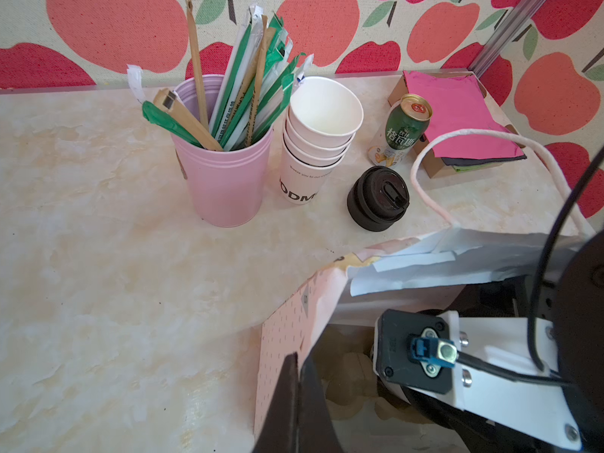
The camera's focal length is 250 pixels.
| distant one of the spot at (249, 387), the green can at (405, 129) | the green can at (405, 129) |
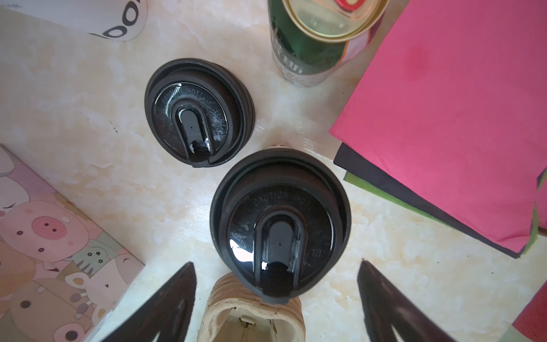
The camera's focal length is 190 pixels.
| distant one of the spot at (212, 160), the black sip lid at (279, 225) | the spot at (212, 160) |
